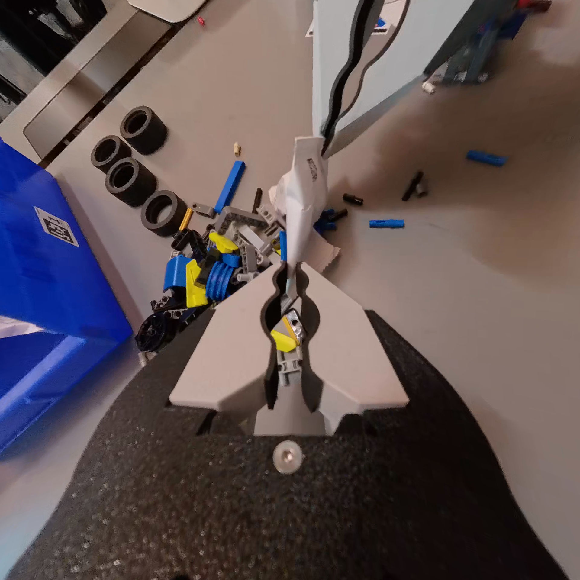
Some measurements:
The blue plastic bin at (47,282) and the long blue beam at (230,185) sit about 15.8 cm from each other.
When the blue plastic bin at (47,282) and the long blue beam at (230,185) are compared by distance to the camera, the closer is the blue plastic bin.
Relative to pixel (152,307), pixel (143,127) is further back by 3.7 cm.
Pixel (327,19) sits 10.8 cm from the camera.
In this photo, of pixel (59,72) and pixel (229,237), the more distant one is pixel (59,72).
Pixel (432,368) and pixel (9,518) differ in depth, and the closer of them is pixel (432,368).
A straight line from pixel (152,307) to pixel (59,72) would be 45.1 cm long.
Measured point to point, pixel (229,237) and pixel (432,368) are 17.1 cm apart.
